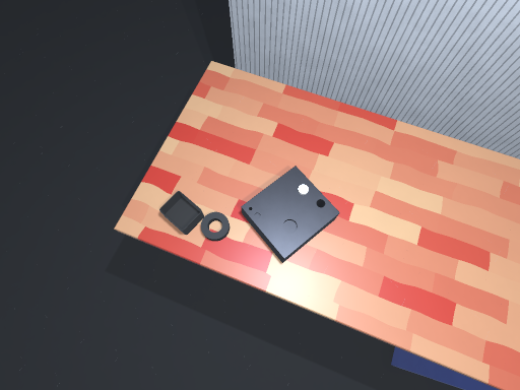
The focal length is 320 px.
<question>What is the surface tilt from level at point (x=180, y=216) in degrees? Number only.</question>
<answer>0</answer>
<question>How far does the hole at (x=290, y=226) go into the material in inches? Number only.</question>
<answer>0.3</answer>
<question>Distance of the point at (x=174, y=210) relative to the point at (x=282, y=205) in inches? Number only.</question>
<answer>9.9</answer>
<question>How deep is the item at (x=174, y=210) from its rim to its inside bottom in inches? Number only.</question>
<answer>1.5</answer>
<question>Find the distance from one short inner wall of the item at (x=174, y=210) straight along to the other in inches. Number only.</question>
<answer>2.8</answer>
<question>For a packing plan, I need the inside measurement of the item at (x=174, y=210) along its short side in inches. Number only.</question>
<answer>2.3</answer>
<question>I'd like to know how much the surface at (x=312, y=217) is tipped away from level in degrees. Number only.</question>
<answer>0</answer>
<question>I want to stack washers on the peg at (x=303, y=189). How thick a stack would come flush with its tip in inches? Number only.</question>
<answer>0.3</answer>
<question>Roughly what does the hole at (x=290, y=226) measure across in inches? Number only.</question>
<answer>1.2</answer>
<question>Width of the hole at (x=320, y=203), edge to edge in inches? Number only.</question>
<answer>0.8</answer>
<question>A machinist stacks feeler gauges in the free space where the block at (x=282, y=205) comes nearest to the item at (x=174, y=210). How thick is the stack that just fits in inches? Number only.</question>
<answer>3.4</answer>
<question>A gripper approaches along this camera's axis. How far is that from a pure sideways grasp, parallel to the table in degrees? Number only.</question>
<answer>69</answer>
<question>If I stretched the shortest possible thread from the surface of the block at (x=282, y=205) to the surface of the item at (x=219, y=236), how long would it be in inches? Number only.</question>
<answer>1.4</answer>
